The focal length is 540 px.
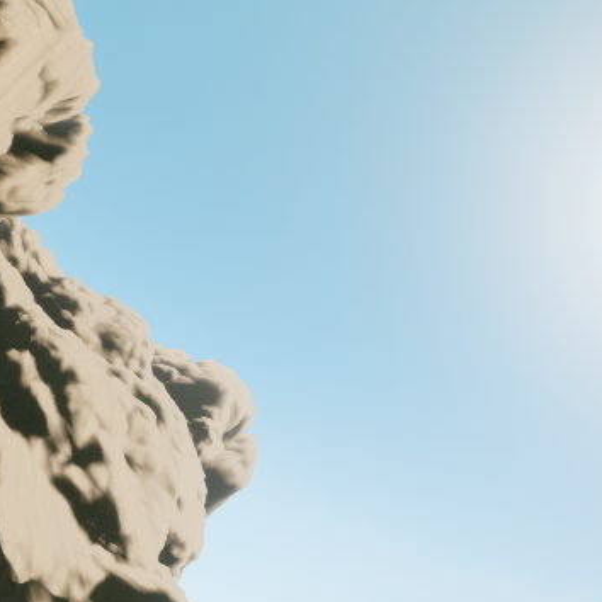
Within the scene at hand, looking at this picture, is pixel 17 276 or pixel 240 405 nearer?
pixel 17 276

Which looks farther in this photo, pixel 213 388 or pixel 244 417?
pixel 244 417

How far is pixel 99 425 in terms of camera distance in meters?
34.8

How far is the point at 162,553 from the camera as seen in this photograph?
37.6m

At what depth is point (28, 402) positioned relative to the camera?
31801 millimetres

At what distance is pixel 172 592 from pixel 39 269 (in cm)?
3291

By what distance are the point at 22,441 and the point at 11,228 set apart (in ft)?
83.8

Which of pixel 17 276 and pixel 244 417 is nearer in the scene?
pixel 17 276

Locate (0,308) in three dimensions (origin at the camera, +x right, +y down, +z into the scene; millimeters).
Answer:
(-23443, 602, 39073)

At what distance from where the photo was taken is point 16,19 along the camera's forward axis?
20.0 meters

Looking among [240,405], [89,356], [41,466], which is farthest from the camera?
[240,405]

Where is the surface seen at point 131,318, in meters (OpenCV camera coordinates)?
(-17.42, 1.84, 53.14)

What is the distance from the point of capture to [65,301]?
153 feet

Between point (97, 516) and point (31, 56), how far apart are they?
80.0ft

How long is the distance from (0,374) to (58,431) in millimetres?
5976

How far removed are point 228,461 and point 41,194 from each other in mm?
50791

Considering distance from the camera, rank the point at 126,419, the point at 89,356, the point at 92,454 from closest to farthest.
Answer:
1. the point at 92,454
2. the point at 126,419
3. the point at 89,356

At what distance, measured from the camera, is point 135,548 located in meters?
29.2

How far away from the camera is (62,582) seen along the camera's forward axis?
2427 cm

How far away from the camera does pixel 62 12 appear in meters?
24.7

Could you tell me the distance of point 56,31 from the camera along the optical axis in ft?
78.4

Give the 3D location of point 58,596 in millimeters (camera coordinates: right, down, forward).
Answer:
(-11474, 13941, 23843)

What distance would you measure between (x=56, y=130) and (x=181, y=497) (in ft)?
88.7
